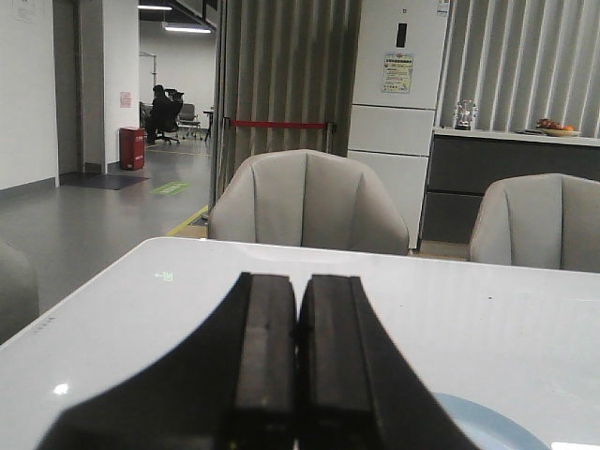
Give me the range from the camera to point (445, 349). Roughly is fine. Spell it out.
Twenty-two inches.
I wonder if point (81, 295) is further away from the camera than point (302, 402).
Yes.
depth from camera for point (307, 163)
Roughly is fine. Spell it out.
Forty-nine inches.
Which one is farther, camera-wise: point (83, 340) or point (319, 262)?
Point (319, 262).
